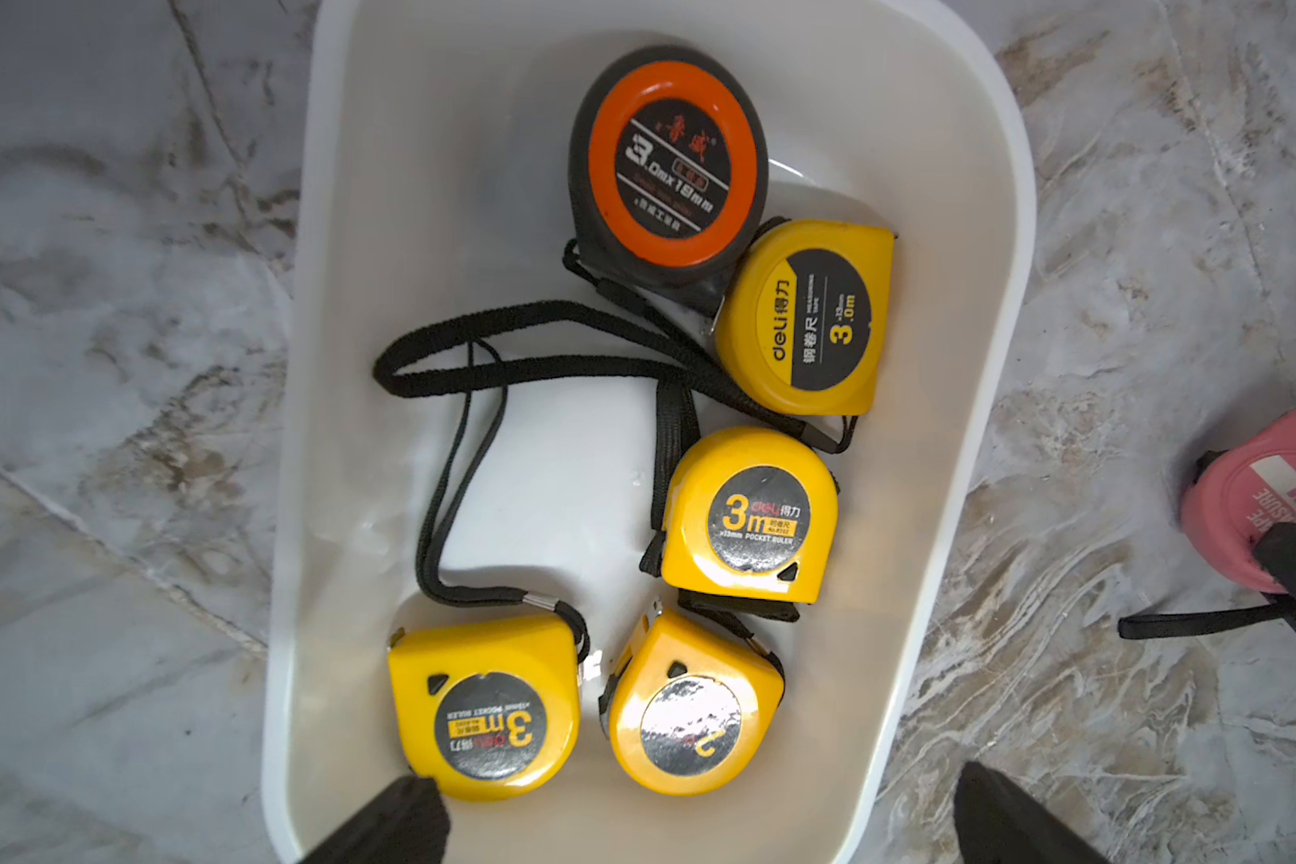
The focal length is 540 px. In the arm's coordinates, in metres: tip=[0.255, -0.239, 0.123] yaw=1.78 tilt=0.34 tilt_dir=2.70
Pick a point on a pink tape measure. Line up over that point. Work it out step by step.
Pink tape measure: at (1294, 478)
Where the gripper would land: (638, 577)
Error right in the image ≈ 0.271 m
Error up in the image ≈ 0.030 m
Image right, in the arm's axes = (cos(yaw), sin(yaw)) = (cos(1.78), sin(1.78)) = (-0.208, 0.978)
Image up, in the arm's axes = (-sin(yaw), cos(yaw)) = (-0.978, -0.208)
Move = error right * image right + error up * image up = 0.271 * (-0.208, 0.978) + 0.030 * (-0.978, -0.208) = (-0.086, 0.259) m
Target = tip + move = (0.255, -0.239) + (-0.086, 0.259) = (0.169, 0.020) m
Distance to move = sqrt((-0.086)^2 + 0.259^2) = 0.273 m
Lined up before the move (within 0.02 m)? 0.273 >= 0.02, so no
